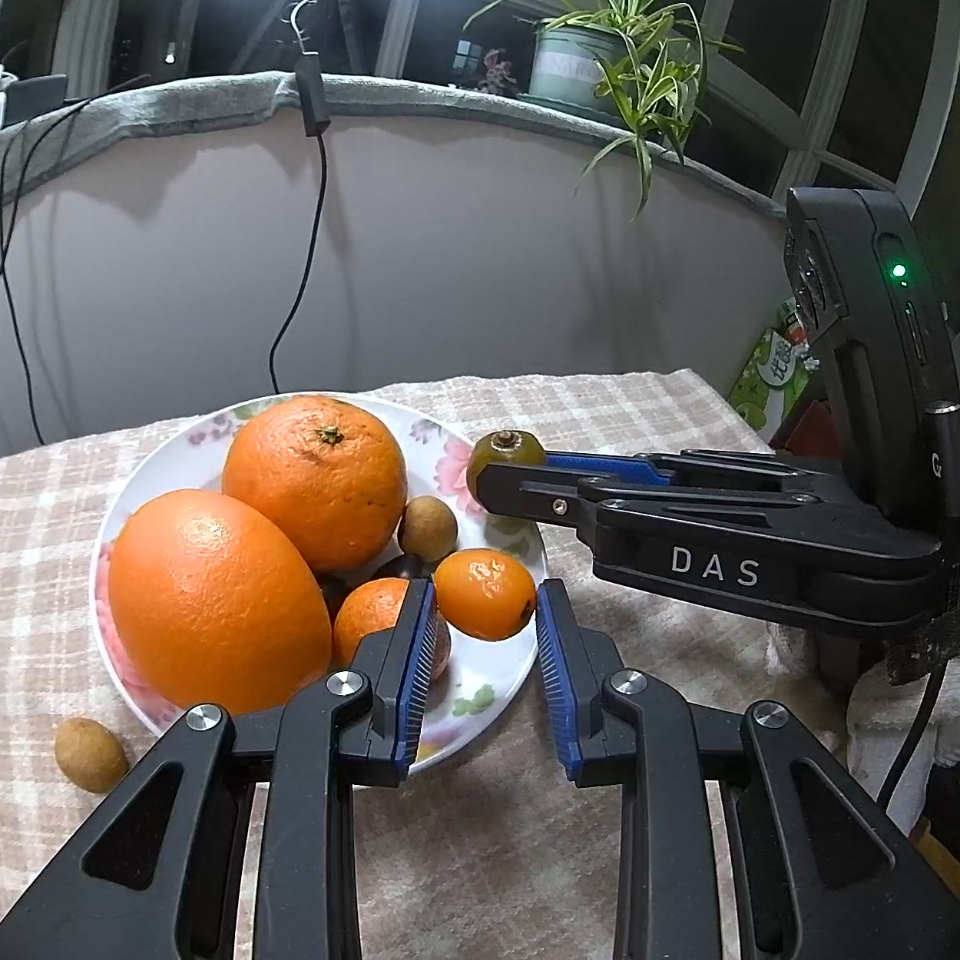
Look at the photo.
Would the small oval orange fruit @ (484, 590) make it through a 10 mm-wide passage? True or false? False.
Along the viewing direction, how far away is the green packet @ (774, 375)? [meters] About 0.669 m.
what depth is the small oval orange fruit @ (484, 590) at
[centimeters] About 11.5 cm.
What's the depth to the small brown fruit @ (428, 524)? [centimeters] About 18.1 cm.
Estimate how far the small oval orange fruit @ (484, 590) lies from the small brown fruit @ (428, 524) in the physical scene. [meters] About 0.070 m.
